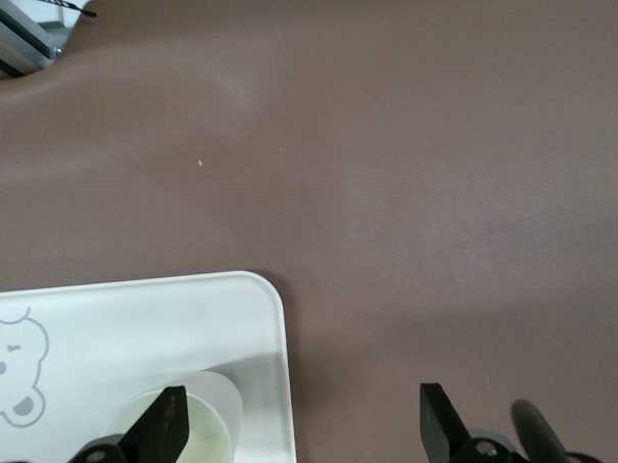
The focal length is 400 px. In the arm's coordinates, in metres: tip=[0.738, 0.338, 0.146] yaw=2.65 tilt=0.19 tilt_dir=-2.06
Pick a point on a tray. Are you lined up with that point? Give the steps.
Tray: at (83, 348)
Going straight down, the gripper lands at: (314, 336)
Offset right in the picture ≈ -0.181 m
Offset up in the picture ≈ -0.005 m
Picture right, in the arm's axes = (cos(yaw), sin(yaw)) = (cos(2.65), sin(2.65)) = (-0.882, 0.472)
Picture up, in the arm's axes = (-sin(yaw), cos(yaw)) = (-0.472, -0.882)
Move = offset right × picture right + offset up × picture up = -0.181 × (-0.882, 0.472) + (-0.005) × (-0.472, -0.882) = (0.162, -0.081) m
Target = tip + move = (0.738, 0.338) + (0.162, -0.081) = (0.900, 0.257) m
Length of the move = √(0.162² + (-0.081)²) = 0.181 m
Lined up (within 0.02 m)? 0.181 ≥ 0.02, so no
